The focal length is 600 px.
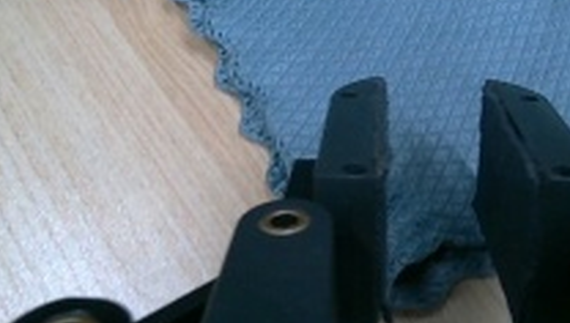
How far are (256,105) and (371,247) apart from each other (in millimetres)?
49

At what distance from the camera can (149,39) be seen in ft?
0.453

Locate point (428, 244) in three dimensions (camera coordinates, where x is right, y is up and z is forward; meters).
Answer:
(0.023, -0.013, 0.093)

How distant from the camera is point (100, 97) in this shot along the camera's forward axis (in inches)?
5.23

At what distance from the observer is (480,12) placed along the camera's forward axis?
0.378ft

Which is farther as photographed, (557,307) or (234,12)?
(234,12)

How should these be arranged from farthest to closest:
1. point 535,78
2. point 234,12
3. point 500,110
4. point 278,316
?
point 234,12
point 535,78
point 500,110
point 278,316

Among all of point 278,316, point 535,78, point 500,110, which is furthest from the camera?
point 535,78

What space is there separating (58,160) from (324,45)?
57 millimetres

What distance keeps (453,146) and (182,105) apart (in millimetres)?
59

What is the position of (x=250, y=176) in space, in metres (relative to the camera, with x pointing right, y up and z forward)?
(-0.006, -0.003, 0.117)

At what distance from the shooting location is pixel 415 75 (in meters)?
0.108

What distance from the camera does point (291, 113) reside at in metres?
0.109

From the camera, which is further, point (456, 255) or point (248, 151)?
point (248, 151)

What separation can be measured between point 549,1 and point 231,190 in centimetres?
8.0

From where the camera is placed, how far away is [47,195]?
12.4cm

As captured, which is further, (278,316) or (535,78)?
(535,78)

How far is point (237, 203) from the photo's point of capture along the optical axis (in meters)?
0.117

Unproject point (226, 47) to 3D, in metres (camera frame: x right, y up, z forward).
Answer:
(-0.011, 0.023, 0.122)

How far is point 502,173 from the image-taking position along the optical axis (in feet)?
0.256

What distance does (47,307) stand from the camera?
0.066m

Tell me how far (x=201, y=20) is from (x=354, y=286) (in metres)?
0.076

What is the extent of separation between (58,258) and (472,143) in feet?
0.252
